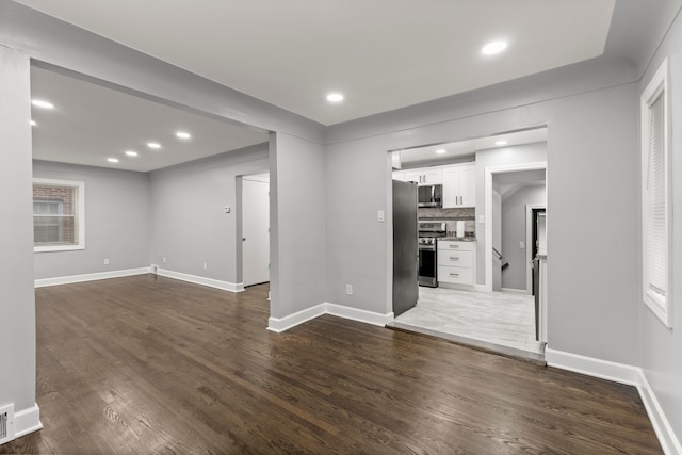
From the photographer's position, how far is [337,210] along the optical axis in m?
4.14

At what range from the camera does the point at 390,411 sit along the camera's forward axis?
206cm

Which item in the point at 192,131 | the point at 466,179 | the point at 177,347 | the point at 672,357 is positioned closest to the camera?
the point at 672,357

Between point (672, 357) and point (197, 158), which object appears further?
point (197, 158)

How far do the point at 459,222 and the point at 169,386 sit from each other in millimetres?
5536

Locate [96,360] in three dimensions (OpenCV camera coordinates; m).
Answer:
(-2.26, 1.23, 2.86)

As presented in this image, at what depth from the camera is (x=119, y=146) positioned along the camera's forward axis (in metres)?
5.03

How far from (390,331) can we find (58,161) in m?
7.27

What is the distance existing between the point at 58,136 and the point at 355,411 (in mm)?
5446

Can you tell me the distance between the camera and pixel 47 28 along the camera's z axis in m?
1.90

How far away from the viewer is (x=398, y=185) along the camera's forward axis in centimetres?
416

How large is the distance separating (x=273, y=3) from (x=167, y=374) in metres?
2.84

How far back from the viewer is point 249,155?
5.38 metres

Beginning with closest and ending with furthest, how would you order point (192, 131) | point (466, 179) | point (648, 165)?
point (648, 165) → point (192, 131) → point (466, 179)

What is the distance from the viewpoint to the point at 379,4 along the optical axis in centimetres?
179

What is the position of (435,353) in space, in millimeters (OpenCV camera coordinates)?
(902, 1203, 2967)

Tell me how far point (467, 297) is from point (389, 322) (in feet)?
6.43

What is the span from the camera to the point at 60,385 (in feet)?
7.95

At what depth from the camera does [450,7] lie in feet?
5.98

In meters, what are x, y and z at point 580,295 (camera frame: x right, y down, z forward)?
(1.99, 0.57, 2.58)

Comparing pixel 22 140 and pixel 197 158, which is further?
pixel 197 158

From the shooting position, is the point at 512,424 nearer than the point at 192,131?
Yes

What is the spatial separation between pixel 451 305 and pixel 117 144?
5.74 meters
